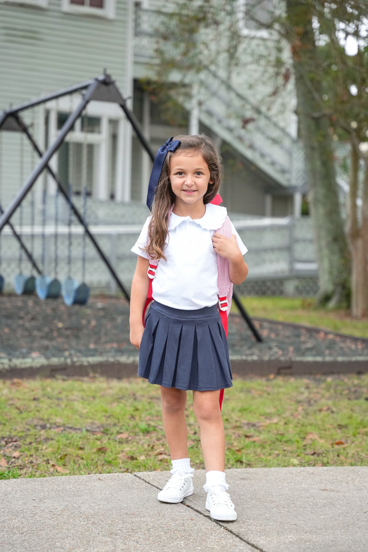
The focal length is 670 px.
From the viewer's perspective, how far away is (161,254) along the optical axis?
2705 mm

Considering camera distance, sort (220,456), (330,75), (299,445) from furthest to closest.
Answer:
(330,75) > (299,445) > (220,456)

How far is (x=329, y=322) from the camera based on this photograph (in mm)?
9250

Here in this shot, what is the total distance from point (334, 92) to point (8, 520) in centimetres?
795

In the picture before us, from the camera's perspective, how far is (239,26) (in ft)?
32.5

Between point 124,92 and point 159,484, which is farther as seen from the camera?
point 124,92

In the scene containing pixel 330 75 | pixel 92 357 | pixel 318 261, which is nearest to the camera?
pixel 92 357

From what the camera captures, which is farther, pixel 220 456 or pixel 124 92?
pixel 124 92

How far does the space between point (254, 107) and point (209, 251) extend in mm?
7969

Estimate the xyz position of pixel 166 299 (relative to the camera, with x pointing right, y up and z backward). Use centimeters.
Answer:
(-7, -9, -274)

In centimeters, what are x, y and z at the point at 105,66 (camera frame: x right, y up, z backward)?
(-161, 430, -1369)

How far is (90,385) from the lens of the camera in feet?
17.0

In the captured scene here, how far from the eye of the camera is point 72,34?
1337 centimetres

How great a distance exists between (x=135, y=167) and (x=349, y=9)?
10082mm

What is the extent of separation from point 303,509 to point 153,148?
15.1 metres

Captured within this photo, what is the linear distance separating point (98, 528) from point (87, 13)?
41.7 feet

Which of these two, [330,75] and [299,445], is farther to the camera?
[330,75]

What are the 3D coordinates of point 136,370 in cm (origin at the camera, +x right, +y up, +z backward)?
(-40, -81, -568)

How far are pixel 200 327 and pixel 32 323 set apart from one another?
5.15m

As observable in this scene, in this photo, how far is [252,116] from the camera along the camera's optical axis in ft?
49.7

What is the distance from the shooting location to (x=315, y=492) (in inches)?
112

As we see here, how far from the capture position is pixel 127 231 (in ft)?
38.5

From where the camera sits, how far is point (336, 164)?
14.4 meters
